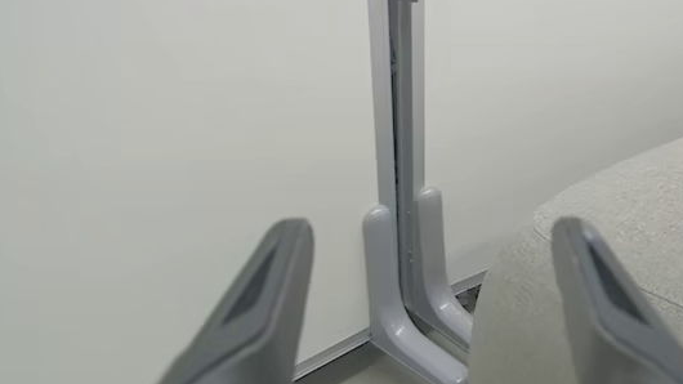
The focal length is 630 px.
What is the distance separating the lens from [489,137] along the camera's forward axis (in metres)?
0.810

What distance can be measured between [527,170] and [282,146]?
15.58 inches

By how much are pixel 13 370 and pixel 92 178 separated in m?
0.176

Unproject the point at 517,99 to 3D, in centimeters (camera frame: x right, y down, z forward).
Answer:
(23.6, -12.4, 81.7)

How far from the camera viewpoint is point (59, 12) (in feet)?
1.659

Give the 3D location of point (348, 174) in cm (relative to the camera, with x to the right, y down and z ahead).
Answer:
(1.1, -2.0, 70.5)

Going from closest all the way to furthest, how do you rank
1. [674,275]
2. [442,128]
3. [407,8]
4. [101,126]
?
[674,275]
[101,126]
[407,8]
[442,128]

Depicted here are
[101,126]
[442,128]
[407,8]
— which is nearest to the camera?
[101,126]

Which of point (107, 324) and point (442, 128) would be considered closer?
point (107, 324)

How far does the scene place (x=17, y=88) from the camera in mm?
508

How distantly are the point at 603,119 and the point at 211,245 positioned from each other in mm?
637

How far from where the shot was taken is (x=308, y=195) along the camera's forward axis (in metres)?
0.684

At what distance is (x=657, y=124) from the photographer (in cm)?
103.1

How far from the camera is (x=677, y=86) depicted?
1026 millimetres

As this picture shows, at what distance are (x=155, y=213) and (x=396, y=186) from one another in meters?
0.280

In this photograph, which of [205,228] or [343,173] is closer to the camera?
[205,228]

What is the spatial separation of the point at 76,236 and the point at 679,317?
474 millimetres

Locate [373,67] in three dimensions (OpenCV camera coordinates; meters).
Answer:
(0.036, -0.134, 0.678)

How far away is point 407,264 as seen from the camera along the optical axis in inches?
31.93

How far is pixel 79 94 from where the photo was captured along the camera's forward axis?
20.94 inches

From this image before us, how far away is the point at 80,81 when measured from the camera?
1.739ft

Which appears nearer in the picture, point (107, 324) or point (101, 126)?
point (101, 126)

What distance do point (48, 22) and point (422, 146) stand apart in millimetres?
405
